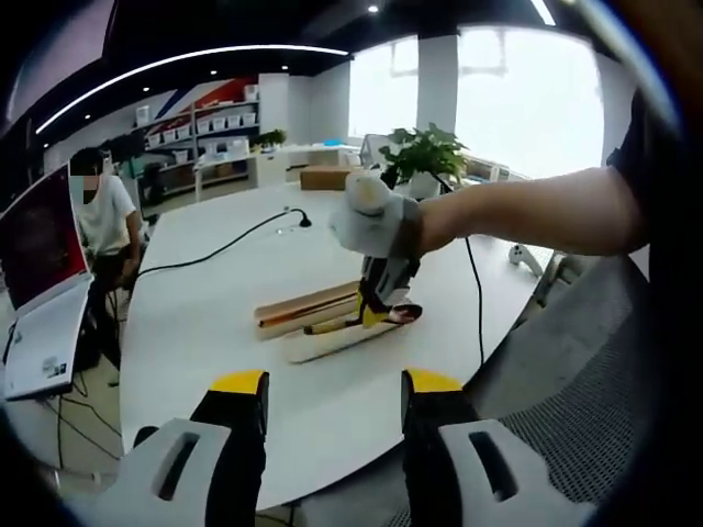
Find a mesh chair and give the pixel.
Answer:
[588, 434]

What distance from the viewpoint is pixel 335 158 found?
10.739ft

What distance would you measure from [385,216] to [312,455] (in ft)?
0.893

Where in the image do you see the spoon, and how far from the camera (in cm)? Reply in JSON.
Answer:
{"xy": [408, 313], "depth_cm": 34.9}

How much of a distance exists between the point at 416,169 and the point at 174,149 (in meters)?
5.573

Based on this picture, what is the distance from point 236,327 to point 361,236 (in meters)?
0.285

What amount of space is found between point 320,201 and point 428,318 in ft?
2.228

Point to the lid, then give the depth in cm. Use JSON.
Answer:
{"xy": [335, 342], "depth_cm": 34.9}

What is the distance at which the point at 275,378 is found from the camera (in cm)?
29.0

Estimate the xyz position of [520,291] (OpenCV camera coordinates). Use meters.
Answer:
(0.439, 0.063, 0.452)

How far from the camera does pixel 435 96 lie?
2.138m

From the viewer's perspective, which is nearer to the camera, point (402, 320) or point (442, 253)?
point (402, 320)

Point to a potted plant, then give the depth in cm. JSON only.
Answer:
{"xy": [425, 155], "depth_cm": 90.5}

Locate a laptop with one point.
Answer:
(42, 286)

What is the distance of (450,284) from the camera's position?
0.476 meters

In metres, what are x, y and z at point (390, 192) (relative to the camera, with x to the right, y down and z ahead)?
(0.042, -0.066, 0.198)

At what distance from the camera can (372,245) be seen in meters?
0.213

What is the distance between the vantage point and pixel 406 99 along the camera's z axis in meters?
2.630

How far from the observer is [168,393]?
9.17 inches

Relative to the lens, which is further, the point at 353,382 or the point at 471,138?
the point at 471,138

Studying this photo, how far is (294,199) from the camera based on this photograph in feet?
3.072

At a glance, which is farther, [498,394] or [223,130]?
[223,130]
